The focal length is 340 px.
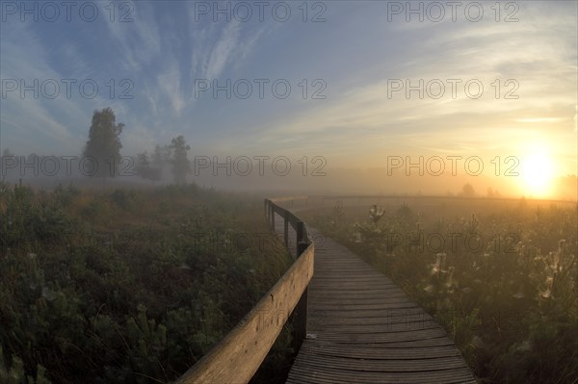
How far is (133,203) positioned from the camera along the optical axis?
17.2 meters

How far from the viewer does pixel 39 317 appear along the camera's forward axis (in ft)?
14.6

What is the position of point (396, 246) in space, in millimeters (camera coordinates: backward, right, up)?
(-9086, 2900, -1482)

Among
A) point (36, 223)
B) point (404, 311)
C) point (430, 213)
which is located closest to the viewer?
point (404, 311)

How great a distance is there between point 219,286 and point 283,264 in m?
1.44

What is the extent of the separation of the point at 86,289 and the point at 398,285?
5911 mm

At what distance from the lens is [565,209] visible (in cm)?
1664

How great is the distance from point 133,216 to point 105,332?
12331 mm

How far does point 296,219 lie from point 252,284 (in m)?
1.72

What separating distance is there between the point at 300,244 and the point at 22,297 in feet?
14.6

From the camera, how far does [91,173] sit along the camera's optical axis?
55.6 meters

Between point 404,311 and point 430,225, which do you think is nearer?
point 404,311

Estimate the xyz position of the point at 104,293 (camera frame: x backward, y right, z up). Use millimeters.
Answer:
(-5891, -3229, -1770)

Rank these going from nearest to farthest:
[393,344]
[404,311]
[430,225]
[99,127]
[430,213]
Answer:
[393,344] → [404,311] → [430,225] → [430,213] → [99,127]

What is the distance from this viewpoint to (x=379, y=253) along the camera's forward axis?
28.5ft

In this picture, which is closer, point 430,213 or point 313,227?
point 313,227

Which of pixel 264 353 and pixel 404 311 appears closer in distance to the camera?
pixel 264 353

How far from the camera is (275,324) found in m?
2.82

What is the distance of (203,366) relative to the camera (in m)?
1.49

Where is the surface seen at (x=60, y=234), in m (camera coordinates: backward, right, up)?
(-8.80, -5.99, -1.11)

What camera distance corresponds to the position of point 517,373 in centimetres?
386

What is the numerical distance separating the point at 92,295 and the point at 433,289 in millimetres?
5864

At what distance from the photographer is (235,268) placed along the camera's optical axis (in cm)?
682
